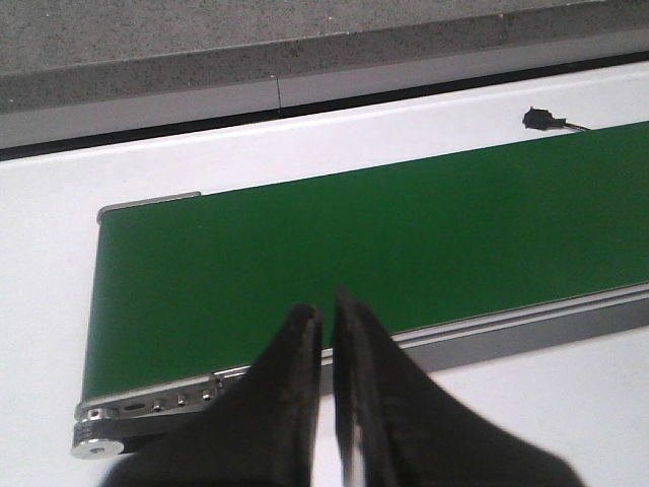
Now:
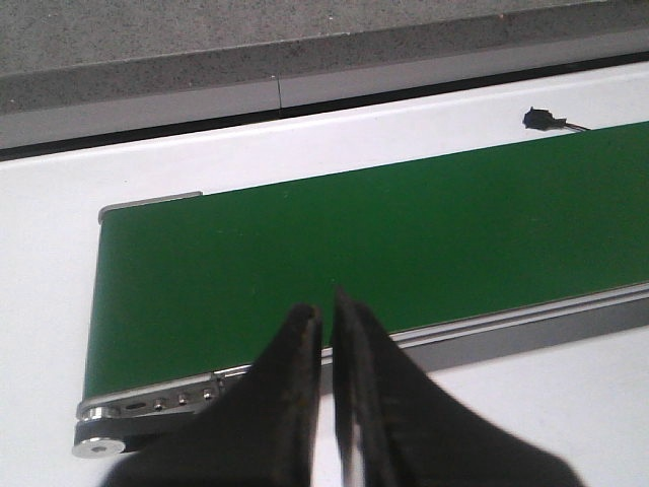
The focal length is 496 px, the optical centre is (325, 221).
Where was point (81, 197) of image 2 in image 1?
[80, 197]
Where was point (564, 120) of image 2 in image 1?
[564, 120]
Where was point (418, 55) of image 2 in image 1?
[417, 54]
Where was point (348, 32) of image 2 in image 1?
[347, 32]
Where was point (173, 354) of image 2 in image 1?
[173, 355]
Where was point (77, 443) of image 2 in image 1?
[76, 445]
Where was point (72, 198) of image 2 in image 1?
[71, 198]
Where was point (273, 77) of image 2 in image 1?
[272, 77]
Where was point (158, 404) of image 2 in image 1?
[157, 405]
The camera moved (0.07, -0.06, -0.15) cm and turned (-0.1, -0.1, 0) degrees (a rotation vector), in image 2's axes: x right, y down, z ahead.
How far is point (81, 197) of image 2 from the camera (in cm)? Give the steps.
In image 1: (80, 197)
Lens distortion: small
Corrected for the turn = (80, 197) rotated by (0.1, 0.1, 0) degrees = (81, 196)
Disparity in y = 196 - 197 = -1 px, too small to triangulate
Depth ≈ 49.0 cm
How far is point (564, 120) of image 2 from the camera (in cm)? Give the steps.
In image 1: (564, 120)
Lens distortion: small
Corrected for the turn = (564, 120) rotated by (0.1, 0.1, 0) degrees = (565, 119)
Disparity in x = 565 - 564 = 1 px, too small to triangulate
Depth ≈ 54.4 cm
